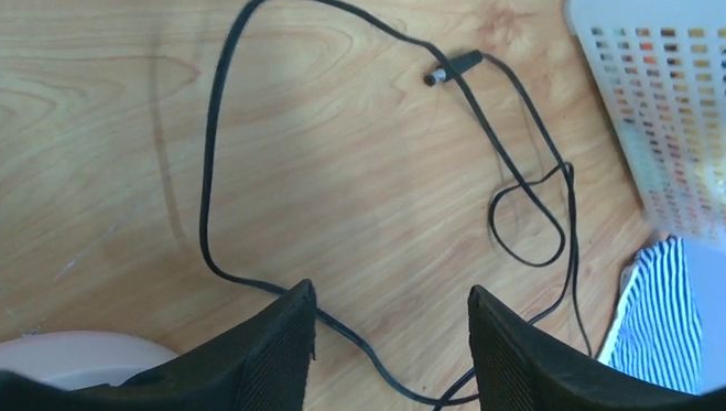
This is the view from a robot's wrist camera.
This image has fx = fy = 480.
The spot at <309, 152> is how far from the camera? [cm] Depth: 17.0 centimetres.
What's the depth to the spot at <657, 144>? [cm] That's 33.2 centimetres.
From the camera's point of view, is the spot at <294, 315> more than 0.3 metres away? no
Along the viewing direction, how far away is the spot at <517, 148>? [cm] 26.8 centimetres from the camera.
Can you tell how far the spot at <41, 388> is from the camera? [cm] Depth: 3.9 centimetres.
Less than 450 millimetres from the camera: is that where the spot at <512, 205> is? yes
